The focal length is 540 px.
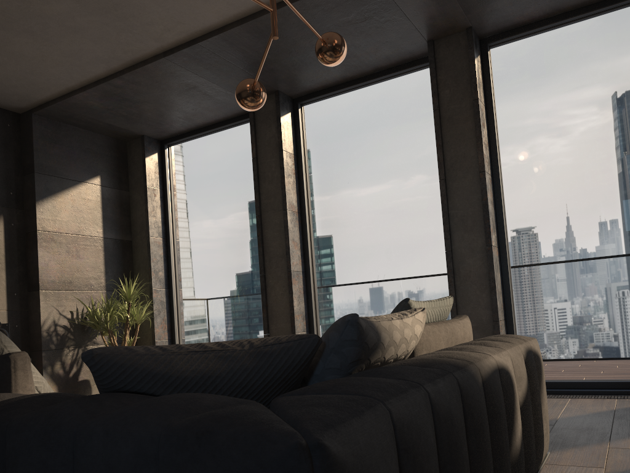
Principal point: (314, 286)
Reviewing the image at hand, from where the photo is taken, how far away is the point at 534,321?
4.43m

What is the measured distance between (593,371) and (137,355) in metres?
4.01

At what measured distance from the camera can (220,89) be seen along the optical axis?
5.29 metres

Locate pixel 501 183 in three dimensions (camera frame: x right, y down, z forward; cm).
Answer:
(158, -86, 459)

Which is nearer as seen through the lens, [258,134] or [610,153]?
[610,153]

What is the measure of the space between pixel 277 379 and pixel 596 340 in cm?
373

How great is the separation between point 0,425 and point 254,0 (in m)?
2.13

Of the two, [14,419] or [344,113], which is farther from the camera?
[344,113]

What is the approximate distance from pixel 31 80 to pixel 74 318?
2.34 meters

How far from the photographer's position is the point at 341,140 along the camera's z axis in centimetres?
537

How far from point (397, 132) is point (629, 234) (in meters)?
2.14

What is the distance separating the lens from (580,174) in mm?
4280

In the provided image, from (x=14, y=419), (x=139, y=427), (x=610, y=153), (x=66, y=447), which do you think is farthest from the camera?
(x=610, y=153)

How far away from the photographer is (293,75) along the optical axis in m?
5.10

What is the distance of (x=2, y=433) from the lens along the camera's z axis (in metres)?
1.05

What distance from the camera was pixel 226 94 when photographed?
213 inches

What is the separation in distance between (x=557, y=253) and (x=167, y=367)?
155 inches

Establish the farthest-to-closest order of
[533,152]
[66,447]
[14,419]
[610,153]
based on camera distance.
[533,152]
[610,153]
[14,419]
[66,447]

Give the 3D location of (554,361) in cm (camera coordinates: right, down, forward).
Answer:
(192, 60, 436)

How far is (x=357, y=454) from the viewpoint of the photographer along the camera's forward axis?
2.56 ft

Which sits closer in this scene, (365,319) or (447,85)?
(365,319)

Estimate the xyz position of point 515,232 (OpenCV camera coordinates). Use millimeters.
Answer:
(1671, -448, 4520)

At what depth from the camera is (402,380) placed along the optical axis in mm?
1118
